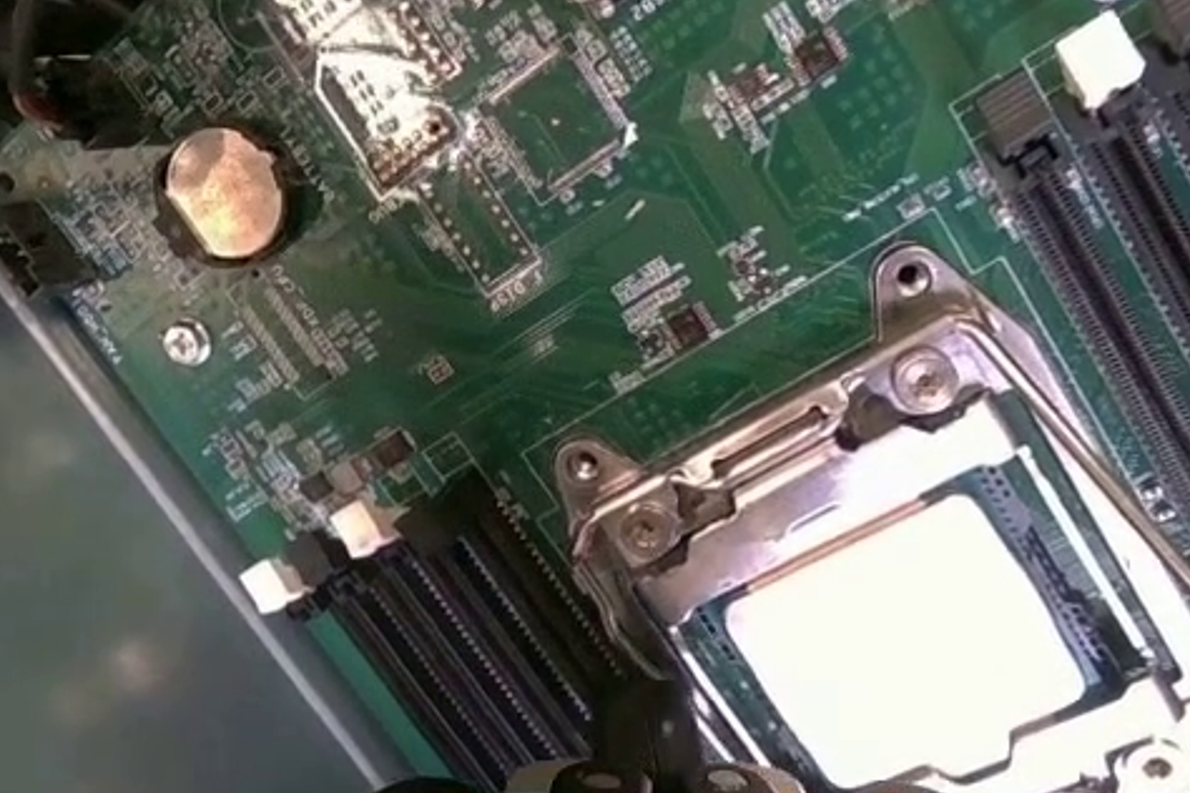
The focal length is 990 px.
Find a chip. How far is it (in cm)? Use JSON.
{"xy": [907, 631], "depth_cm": 14.5}
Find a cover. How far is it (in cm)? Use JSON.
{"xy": [809, 447], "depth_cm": 14.1}
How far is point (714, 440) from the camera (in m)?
0.147
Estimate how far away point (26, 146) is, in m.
0.161
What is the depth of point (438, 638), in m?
0.168
